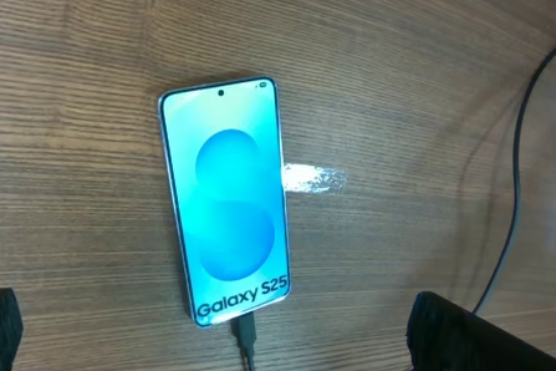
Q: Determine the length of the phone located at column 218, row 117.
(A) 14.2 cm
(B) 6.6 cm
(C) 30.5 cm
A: (A) 14.2 cm
